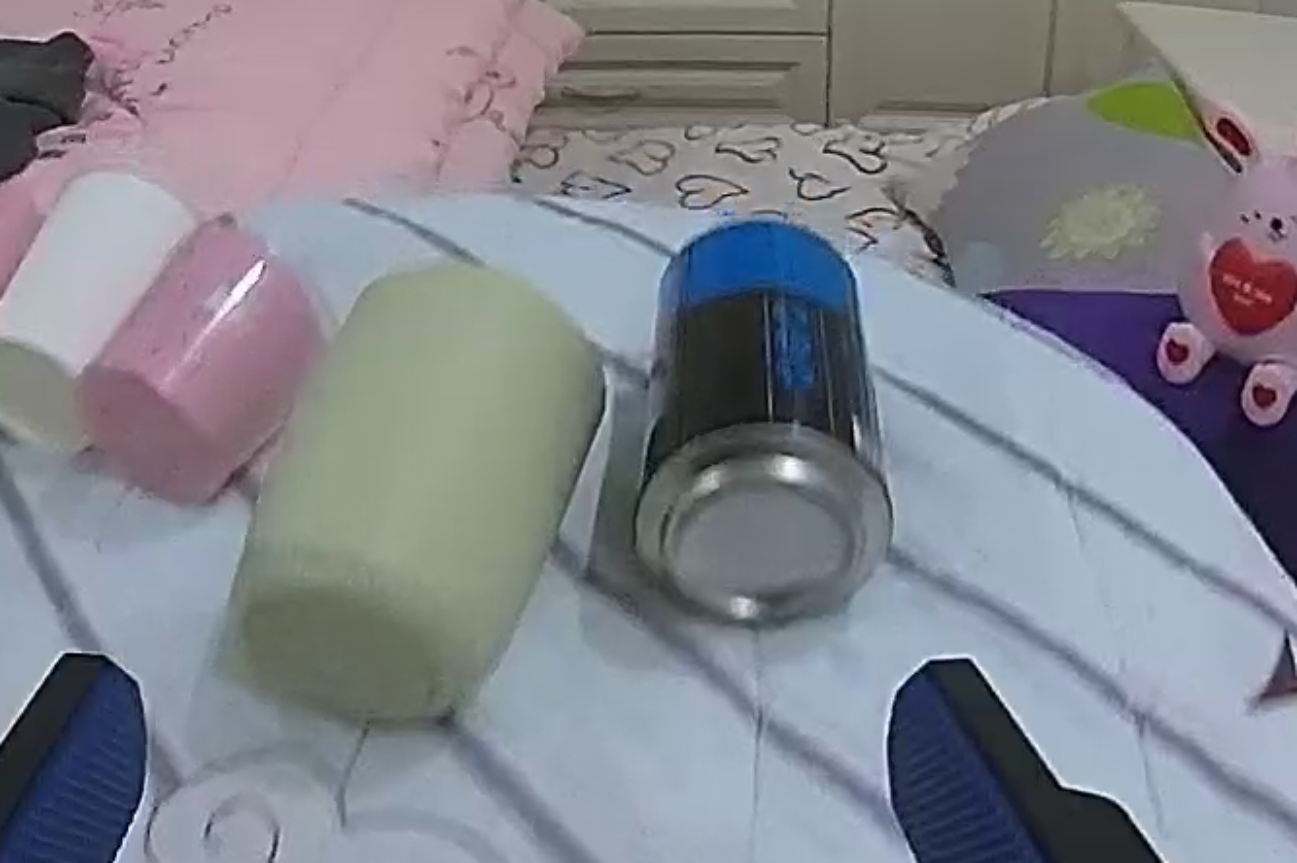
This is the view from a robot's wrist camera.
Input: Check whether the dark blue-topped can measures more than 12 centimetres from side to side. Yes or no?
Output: No
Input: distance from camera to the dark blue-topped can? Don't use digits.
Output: Twenty-nine centimetres
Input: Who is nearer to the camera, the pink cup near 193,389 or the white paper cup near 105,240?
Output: The pink cup
